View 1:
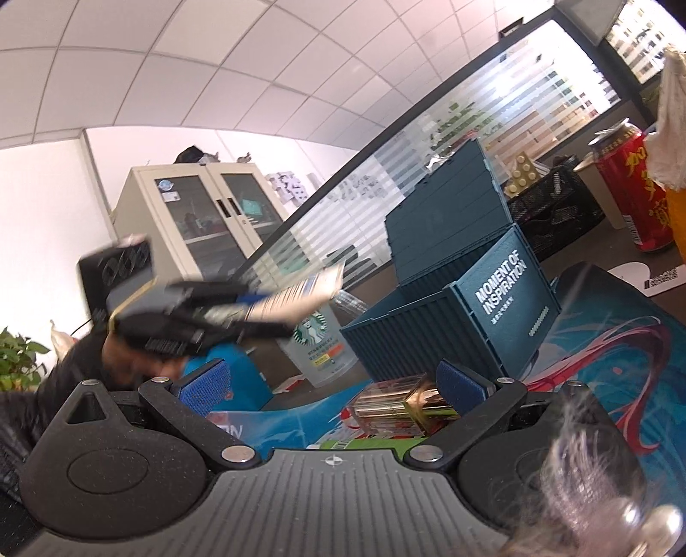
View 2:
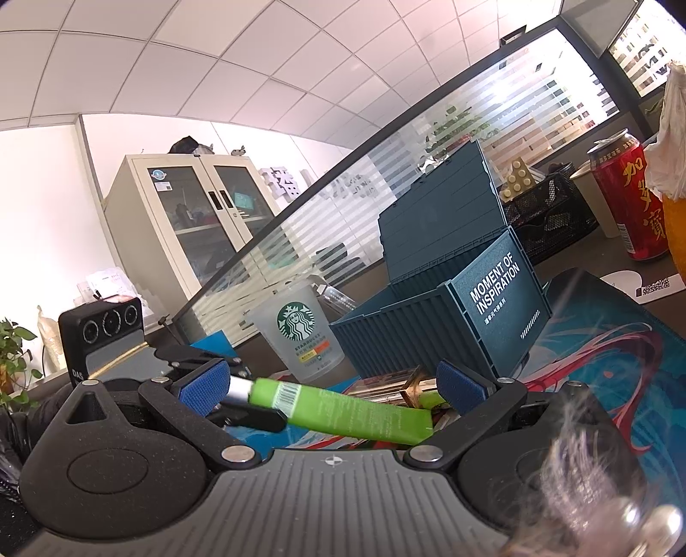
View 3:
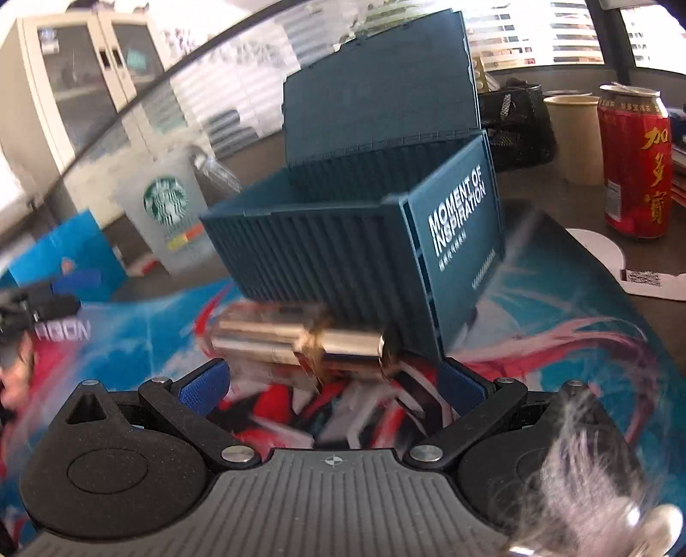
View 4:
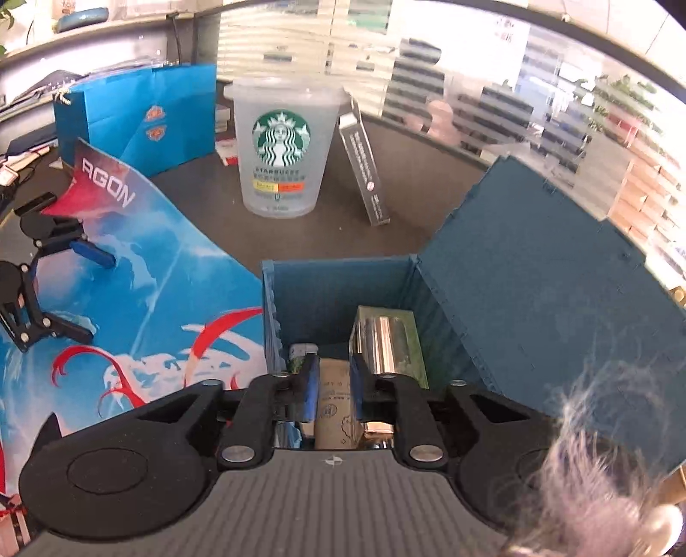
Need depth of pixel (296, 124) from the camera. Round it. Close to 0.34 metres.
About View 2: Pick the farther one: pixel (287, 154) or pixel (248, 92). Pixel (287, 154).
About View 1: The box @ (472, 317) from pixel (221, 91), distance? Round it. About 2.64 metres apart.
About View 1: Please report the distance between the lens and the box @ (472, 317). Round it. 0.21 metres, roughly.
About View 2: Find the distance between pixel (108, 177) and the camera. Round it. It's about 1.48 metres away.
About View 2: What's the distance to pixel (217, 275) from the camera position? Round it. Its depth is about 0.97 metres.
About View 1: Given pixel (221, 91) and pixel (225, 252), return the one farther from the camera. That's pixel (221, 91).
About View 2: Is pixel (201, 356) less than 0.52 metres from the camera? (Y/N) Y
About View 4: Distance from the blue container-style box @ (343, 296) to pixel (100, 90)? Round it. Around 0.48 metres, point to point.
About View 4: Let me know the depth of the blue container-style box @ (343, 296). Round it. Somewhere near 0.24 metres.
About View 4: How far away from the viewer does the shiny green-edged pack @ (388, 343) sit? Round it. It's roughly 0.19 metres from the lens.
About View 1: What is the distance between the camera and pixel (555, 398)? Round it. Maybe 0.06 metres.
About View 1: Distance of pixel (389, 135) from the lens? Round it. The camera is 0.61 metres from pixel (389, 135).
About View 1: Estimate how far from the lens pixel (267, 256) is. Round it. Its depth is about 0.86 metres.
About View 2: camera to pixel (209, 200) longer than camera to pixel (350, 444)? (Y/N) Y
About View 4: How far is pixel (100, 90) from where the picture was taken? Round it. Roughly 0.32 metres.
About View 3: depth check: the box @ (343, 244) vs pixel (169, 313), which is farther Pixel (169, 313), it's more distant.
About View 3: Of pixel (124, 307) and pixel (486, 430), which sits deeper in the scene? Pixel (124, 307), it's more distant.
